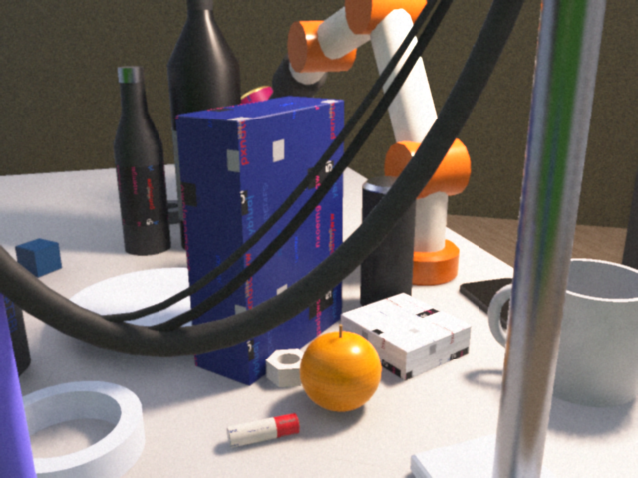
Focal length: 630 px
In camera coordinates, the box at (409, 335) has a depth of 53 cm.
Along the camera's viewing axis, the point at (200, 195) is 48 cm out.
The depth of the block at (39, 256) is 73 cm.
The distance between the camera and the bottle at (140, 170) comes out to 76 cm.
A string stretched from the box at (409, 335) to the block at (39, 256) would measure 45 cm.
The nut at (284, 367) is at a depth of 51 cm.
